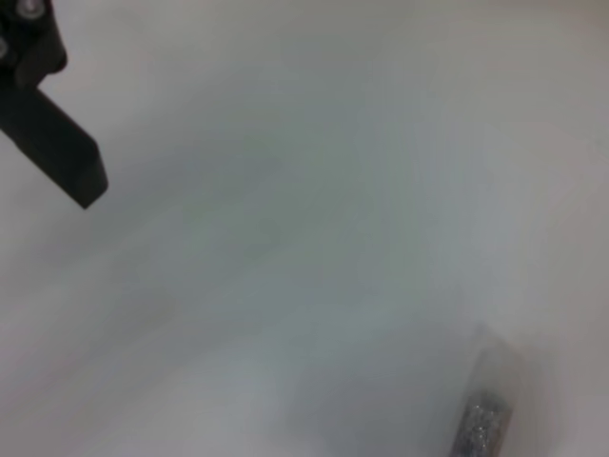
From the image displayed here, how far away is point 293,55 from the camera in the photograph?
238 millimetres

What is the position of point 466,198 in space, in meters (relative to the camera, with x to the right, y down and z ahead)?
(0.058, -0.012, 0.214)

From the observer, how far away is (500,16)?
9.16 inches

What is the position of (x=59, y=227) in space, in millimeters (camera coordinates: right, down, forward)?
(-99, -1, 229)

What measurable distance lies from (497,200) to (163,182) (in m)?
0.128

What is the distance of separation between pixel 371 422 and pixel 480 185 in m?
0.094

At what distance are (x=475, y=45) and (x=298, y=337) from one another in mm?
134

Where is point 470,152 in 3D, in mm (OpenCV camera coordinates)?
(60, -29, 219)

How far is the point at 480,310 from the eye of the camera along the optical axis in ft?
0.666

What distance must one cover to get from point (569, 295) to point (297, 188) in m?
0.105

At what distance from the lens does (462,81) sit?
0.744ft

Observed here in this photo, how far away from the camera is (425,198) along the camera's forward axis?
0.708 ft

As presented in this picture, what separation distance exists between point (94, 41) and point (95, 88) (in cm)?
2.3

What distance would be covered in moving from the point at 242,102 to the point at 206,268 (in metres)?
0.070

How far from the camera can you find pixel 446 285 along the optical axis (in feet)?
0.678

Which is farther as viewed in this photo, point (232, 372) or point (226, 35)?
point (226, 35)

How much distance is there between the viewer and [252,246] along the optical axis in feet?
0.716

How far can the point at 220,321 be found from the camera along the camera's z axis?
0.212m

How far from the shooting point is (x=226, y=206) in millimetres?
224
